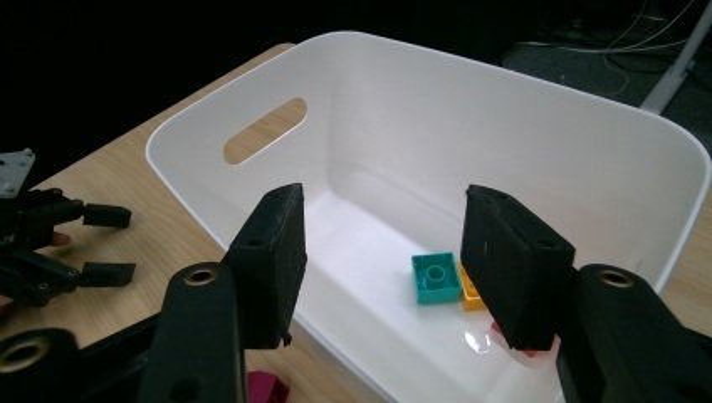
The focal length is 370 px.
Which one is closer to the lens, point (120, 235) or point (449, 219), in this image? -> Point (449, 219) is in front.
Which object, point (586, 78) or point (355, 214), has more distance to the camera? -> Farther: point (586, 78)
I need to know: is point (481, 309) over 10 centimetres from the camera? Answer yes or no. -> yes
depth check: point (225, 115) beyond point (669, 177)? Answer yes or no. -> yes
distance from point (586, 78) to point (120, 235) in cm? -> It comes to 176.0 centimetres.
